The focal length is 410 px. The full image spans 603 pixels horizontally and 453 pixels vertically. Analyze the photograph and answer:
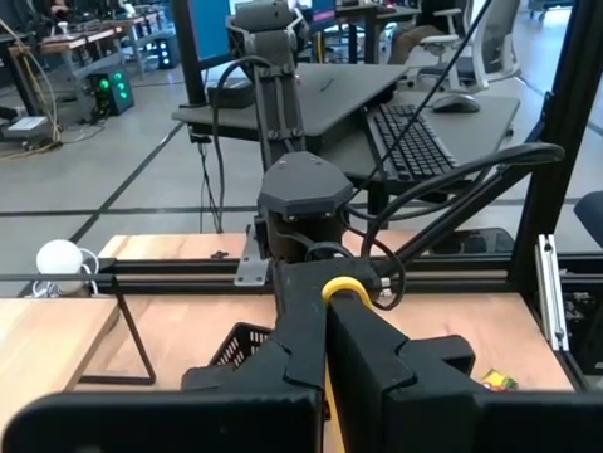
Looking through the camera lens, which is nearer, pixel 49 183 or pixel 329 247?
pixel 329 247

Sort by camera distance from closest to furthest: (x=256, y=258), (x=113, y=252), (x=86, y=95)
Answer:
(x=256, y=258) → (x=113, y=252) → (x=86, y=95)

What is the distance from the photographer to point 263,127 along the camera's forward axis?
38.5 centimetres

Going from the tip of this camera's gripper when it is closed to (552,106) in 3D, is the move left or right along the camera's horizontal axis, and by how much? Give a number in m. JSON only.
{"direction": "right", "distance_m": 0.286}

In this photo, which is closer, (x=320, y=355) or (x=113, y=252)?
(x=320, y=355)

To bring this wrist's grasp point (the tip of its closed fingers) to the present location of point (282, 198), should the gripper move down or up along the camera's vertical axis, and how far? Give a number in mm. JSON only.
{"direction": "up", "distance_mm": 39}

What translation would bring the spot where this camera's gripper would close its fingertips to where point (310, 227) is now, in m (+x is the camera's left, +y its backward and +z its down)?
(-0.001, -0.175, -0.020)

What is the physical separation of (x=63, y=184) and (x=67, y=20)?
213.4cm

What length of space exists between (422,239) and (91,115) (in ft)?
14.633

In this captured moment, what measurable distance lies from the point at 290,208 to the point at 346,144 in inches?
30.47

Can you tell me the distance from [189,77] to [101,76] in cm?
375.7

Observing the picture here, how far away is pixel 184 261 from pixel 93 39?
4045 millimetres

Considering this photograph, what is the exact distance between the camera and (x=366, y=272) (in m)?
0.239

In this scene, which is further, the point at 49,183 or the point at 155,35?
the point at 155,35

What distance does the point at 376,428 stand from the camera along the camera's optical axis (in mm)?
64

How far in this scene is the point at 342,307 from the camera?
91 mm

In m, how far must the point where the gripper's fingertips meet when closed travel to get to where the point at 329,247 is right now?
0.180

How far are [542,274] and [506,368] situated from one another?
13.8 centimetres

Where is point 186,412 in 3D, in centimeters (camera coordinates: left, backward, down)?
(1.0, -3.5, 1.6)

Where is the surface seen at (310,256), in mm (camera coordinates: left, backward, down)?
(-6, -291, 21)

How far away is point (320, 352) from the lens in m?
0.070

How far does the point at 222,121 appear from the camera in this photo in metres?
1.051

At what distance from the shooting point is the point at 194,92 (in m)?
1.059

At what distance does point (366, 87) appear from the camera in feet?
3.869

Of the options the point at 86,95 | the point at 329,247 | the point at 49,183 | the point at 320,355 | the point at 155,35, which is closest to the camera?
the point at 320,355

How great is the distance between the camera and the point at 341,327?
8.3cm

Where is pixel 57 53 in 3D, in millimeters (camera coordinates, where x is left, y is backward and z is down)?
(2326, -3750, -1644)
